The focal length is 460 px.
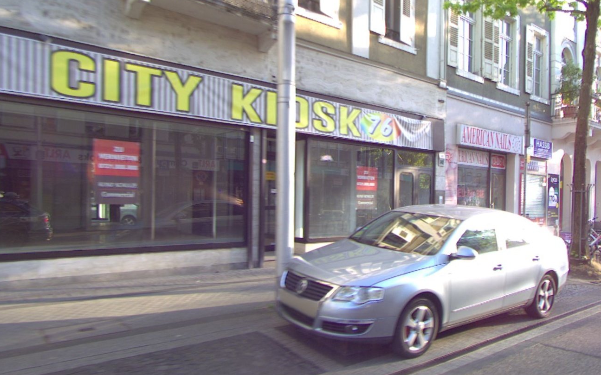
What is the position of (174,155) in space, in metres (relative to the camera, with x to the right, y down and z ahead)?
(-3.74, -0.90, 13.98)

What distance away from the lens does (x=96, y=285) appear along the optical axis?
23.1ft

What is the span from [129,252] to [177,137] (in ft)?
22.8

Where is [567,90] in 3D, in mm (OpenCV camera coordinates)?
(10163, -3544, 17085)

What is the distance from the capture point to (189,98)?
8102mm

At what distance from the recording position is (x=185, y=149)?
559 inches

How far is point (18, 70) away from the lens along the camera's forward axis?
662 cm

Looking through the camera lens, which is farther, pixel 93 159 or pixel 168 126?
pixel 168 126

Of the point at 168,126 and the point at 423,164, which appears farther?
the point at 423,164

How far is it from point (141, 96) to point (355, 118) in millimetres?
4670

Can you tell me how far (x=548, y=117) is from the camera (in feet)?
55.4

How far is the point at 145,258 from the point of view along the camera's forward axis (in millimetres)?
7751

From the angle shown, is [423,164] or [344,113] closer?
[344,113]

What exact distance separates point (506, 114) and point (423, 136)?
507 centimetres

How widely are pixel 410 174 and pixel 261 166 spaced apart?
16.9 feet

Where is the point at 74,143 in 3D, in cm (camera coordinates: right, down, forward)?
(-609, -113, 1288)

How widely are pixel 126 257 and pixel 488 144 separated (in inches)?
444

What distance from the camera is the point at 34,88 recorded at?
6.73m

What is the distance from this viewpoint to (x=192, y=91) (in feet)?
26.6

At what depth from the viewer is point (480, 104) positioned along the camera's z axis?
1424cm

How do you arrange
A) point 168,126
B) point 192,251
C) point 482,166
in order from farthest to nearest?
point 482,166 → point 168,126 → point 192,251

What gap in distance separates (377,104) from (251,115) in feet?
11.3

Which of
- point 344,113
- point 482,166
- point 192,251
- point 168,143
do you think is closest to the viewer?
point 192,251
